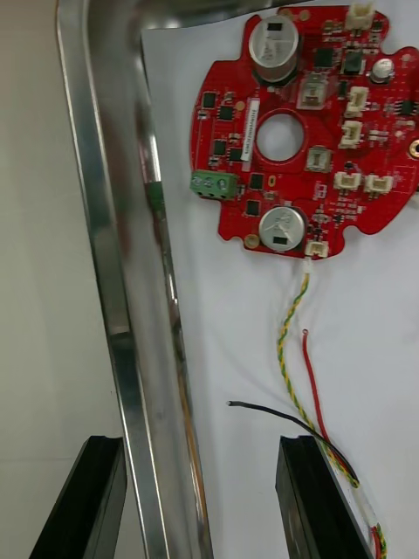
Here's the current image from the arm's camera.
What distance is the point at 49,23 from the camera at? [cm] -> Roughly 14 cm.
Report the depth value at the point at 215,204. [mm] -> The point at 215,204 sits about 145 mm away.
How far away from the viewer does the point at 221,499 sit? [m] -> The depth is 0.18 m.
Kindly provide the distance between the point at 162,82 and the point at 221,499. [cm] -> Estimated: 20 cm.
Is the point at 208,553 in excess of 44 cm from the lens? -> no
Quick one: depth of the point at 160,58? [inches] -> The camera is 5 in from the point at 160,58.
